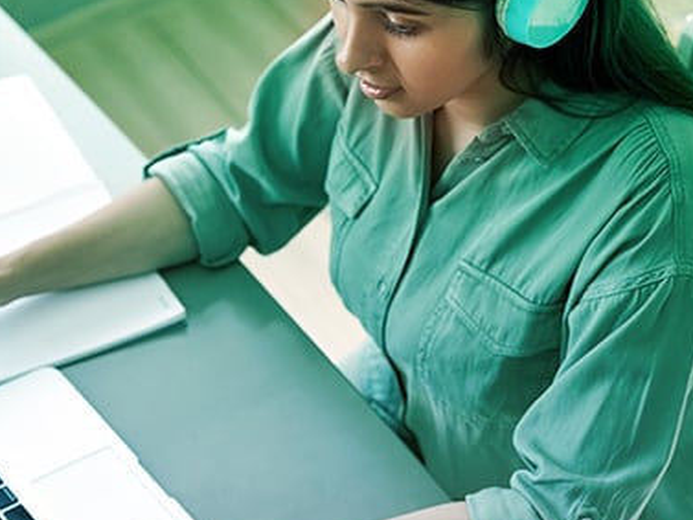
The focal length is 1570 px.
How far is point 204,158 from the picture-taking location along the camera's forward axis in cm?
148

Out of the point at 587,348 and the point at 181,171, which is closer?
the point at 587,348

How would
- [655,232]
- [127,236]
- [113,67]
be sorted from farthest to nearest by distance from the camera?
[113,67], [127,236], [655,232]

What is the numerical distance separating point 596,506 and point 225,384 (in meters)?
0.33

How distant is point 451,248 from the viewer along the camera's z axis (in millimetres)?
1317

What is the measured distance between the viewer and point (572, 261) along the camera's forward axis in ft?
3.97

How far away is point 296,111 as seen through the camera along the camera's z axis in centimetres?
144

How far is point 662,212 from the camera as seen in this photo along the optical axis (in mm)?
1179

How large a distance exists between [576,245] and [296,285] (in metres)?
1.22

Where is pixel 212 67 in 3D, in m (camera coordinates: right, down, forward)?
(-0.23, -0.34, 2.74)

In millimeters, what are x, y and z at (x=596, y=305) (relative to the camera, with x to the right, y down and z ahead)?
(183, 34, 1172)

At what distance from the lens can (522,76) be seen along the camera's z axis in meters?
1.25

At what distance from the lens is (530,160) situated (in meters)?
1.26

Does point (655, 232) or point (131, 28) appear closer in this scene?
point (655, 232)

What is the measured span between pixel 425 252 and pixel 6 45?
56 cm

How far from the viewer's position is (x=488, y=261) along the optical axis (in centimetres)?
128

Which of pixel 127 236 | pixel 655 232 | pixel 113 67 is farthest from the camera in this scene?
pixel 113 67

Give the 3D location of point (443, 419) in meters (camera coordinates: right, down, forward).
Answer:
(0.08, 0.14, 1.37)

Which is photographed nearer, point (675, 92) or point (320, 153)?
point (675, 92)

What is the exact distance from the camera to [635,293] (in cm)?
116

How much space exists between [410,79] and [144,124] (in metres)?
1.48

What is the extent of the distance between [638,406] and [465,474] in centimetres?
27

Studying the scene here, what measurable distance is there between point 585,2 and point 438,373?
36 cm
